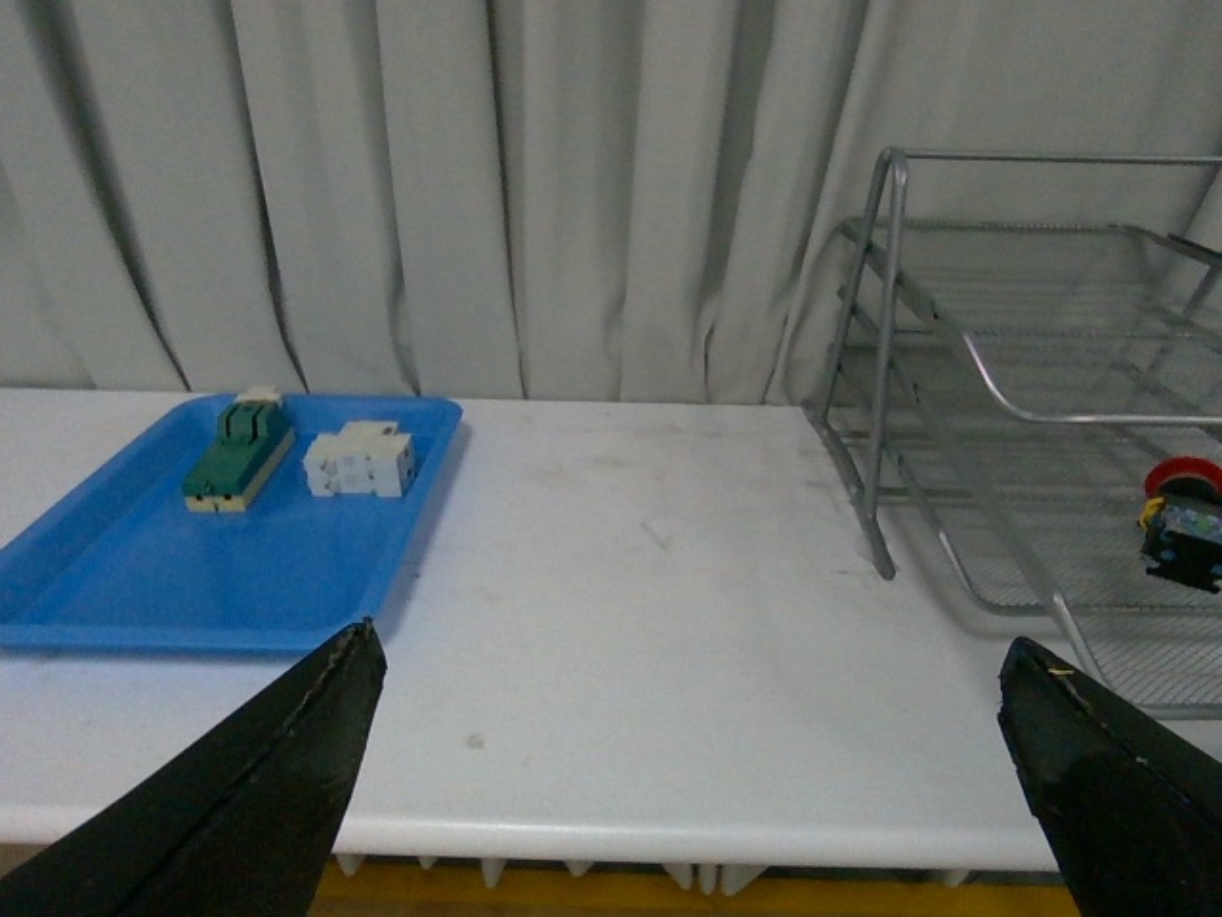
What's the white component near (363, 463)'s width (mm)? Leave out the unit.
84
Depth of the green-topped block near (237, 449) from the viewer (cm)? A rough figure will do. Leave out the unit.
61
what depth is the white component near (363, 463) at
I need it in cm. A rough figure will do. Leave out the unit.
59
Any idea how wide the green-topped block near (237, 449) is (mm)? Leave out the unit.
55
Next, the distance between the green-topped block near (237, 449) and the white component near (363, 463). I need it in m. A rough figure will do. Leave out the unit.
0.11
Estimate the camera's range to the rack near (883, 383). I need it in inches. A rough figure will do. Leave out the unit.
21
